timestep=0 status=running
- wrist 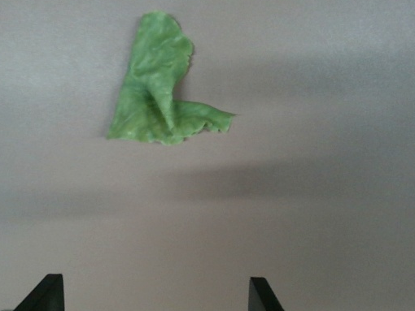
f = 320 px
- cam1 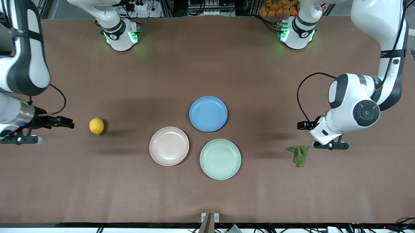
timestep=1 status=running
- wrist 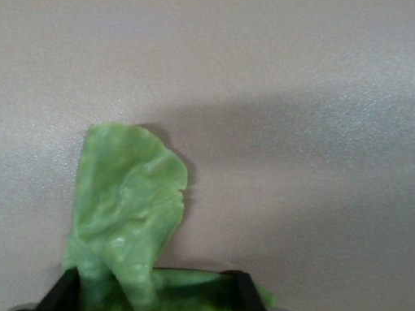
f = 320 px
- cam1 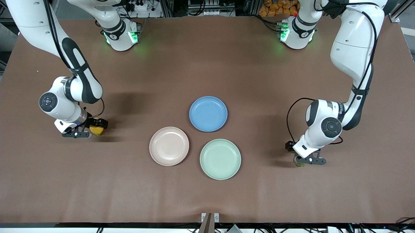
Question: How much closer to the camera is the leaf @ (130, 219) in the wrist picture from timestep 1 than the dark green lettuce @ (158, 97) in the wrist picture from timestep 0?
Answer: 13.0 cm

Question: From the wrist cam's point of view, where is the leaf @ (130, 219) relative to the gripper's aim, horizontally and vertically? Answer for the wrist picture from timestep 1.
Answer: 0.9 cm left; 4.6 cm up

